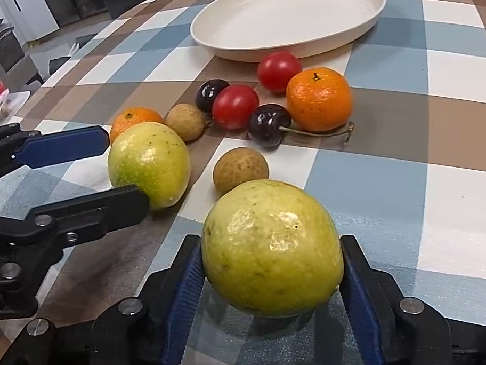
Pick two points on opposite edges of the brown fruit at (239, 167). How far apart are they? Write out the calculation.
Actual size ≈ 2.9 cm
Endpoints: (212, 177), (265, 158)
Size in pixels = √((265 − 212)² + (177 − 158)²) = 56 px
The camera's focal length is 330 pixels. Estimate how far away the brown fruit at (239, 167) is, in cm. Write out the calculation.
Depth = focal length × actual size / size in pixels = 330 × 2.9 / 56 = 17.1 cm
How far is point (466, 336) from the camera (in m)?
0.066
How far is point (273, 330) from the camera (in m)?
0.128
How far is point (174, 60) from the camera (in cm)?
32.1
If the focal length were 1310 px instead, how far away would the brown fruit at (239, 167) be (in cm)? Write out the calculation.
Depth = focal length × actual size / size in pixels = 1310 × 2.9 / 56 = 67.8 cm
